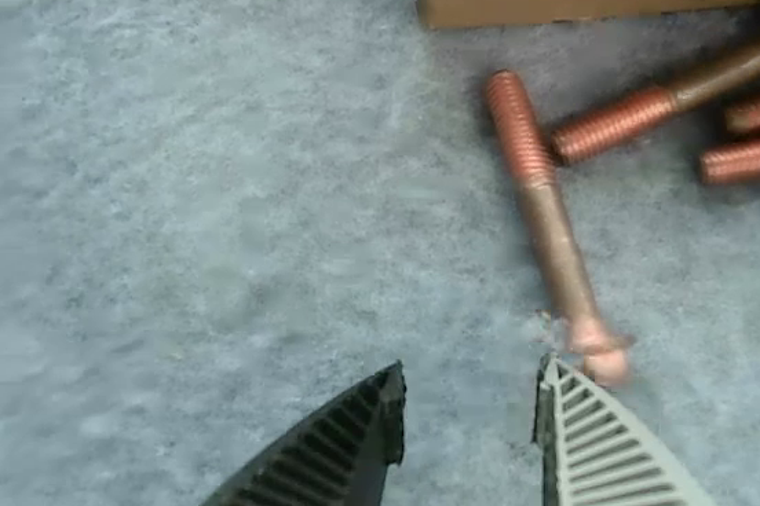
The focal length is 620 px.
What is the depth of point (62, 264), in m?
0.148
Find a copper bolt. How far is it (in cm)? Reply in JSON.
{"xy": [528, 157], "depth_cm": 14.1}
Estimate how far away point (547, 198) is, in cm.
13.9
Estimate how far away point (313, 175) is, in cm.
14.9
